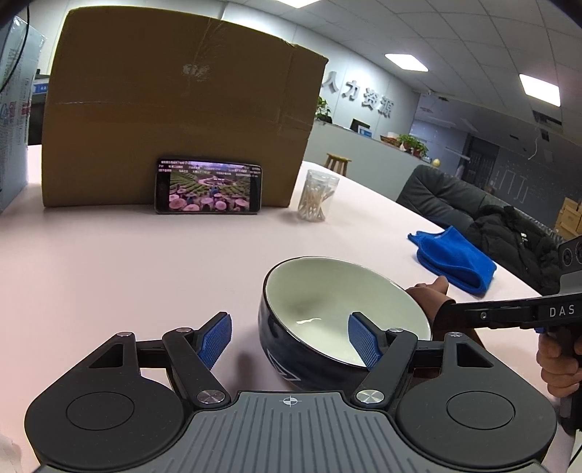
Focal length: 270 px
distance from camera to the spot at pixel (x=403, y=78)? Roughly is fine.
The camera is 4.07 meters from the spot at pixel (x=403, y=78).

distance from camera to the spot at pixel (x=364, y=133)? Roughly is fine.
The camera is 3.60 meters from the spot at pixel (x=364, y=133).

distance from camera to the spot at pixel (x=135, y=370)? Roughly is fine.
The camera is 0.07 meters from the spot at pixel (x=135, y=370).

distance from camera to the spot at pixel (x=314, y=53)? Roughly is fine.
The camera is 0.35 meters from the spot at pixel (x=314, y=53).

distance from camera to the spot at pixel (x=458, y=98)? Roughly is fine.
The camera is 3.72 meters from the spot at pixel (x=458, y=98).

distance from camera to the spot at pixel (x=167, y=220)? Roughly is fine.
The camera is 0.32 meters from the spot at pixel (x=167, y=220).

